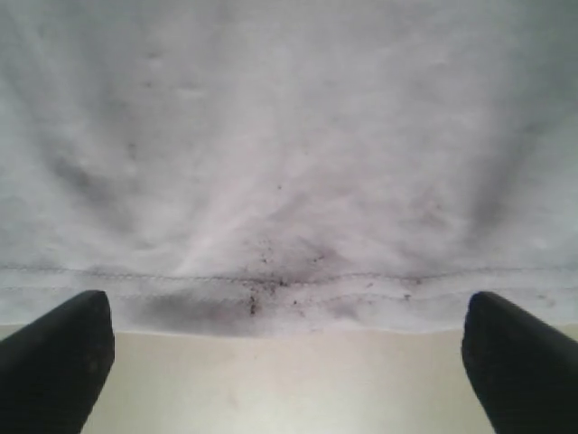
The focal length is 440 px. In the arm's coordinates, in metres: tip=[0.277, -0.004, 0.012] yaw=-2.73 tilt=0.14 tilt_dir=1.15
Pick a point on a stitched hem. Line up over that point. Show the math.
Stitched hem: pixel (289, 285)
Going straight down, the gripper lands at: (292, 271)
Offset right in the picture ≈ 0.000 m
Offset up in the picture ≈ -0.005 m
Picture right, in the arm's axes = (cos(yaw), sin(yaw)) = (cos(-2.73), sin(-2.73)) = (-0.916, -0.400)
Picture up, in the arm's axes = (-sin(yaw), cos(yaw)) = (0.400, -0.916)
Move = offset right · picture right + offset up · picture up = 0.000 · (-0.916, -0.400) + (-0.005) · (0.400, -0.916) = (-0.002, 0.005) m
New position = tip + move = (0.277, -0.004) + (-0.002, 0.005) = (0.275, 0.001) m
Length of the move = √((-0.002)² + 0.005²) = 0.005 m
Lined up to begin with (within 0.02 m)? 0.005 < 0.02, so yes
